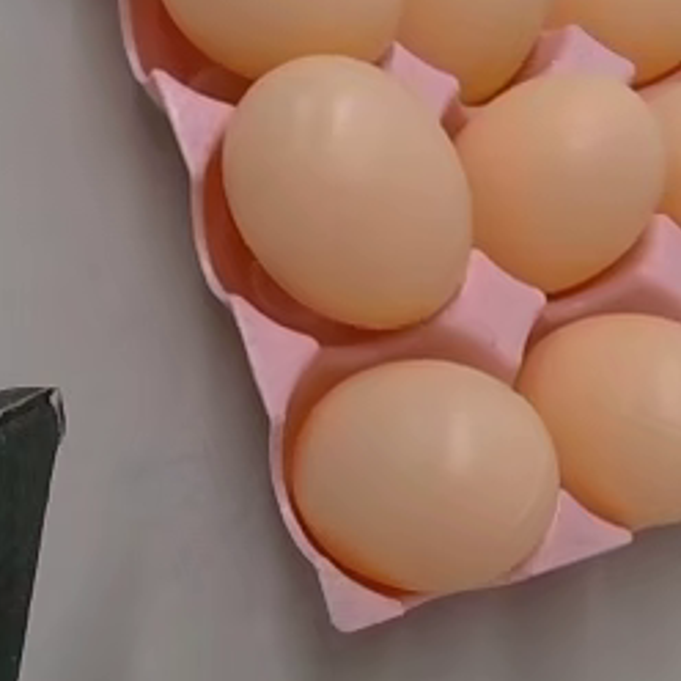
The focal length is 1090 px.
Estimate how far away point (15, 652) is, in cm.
8.9
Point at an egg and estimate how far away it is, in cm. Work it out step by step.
Pixel: (424, 465)
Opposite edges: (298, 434), (551, 518)
Span in pixels = √((551 - 298)² + (518 - 434)²) = 267 px
True span ≈ 4.3 cm
Distance = focal length × true span / span in pixels = 1090 × 4.3 / 267 = 17.6 cm
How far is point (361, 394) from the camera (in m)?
0.18
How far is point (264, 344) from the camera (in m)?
0.18
